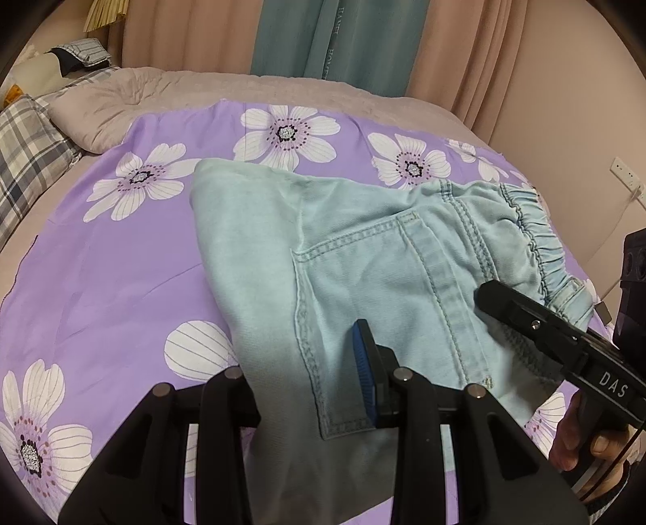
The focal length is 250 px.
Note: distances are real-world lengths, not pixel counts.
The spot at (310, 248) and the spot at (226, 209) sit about 5 cm from each other.
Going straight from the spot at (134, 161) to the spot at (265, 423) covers 56 cm.
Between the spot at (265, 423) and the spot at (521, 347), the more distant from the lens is the spot at (521, 347).
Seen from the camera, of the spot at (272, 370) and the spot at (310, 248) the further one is the spot at (310, 248).
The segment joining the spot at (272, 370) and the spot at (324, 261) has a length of 6 cm.
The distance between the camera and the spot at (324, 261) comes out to 12 cm.
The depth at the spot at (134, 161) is 38 cm.
